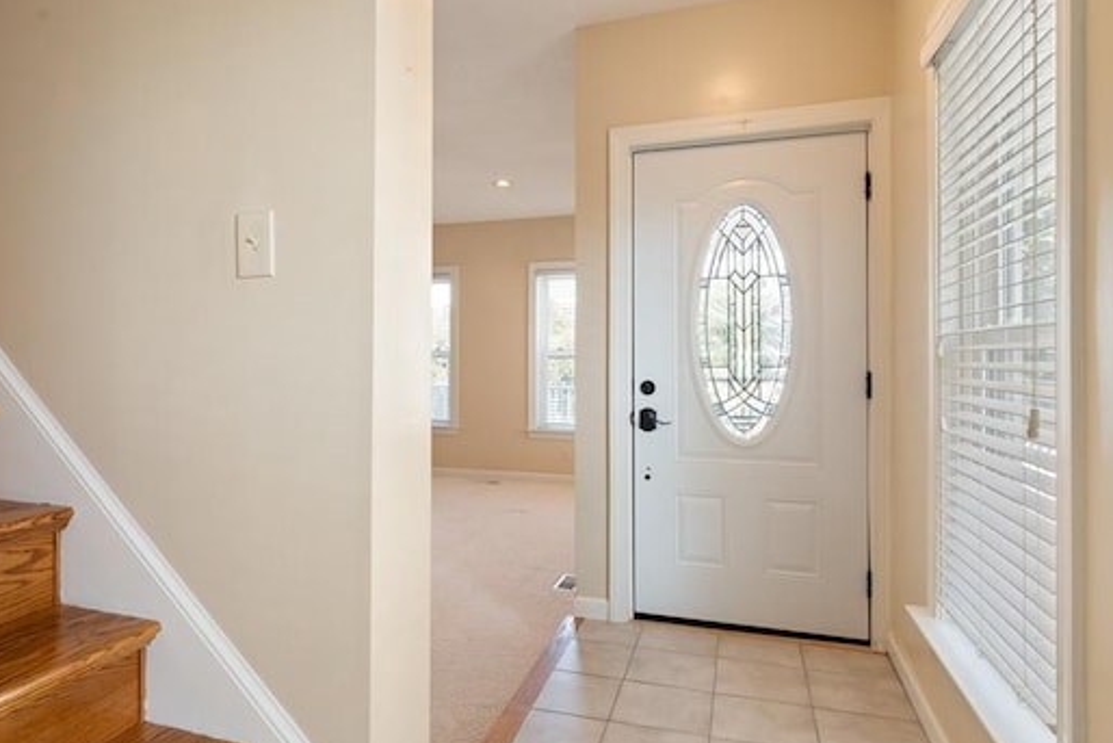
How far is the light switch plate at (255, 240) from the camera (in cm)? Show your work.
Edges: (255, 210), (256, 279)
Actual size ~ 13.2 cm
Size in pixels = sqrt((256 - 255)**2 + (279 - 210)**2) = 69 px
Focal length ~ 690 px
Distance = focal length * actual size / size in pixels = 690 * 13.2 / 69 = 132.0 cm
